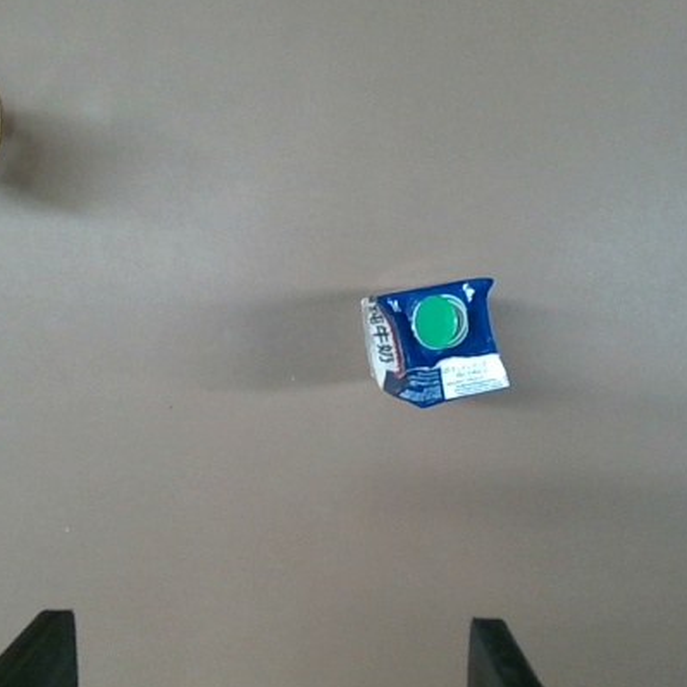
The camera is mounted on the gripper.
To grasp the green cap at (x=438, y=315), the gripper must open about 31 millimetres.
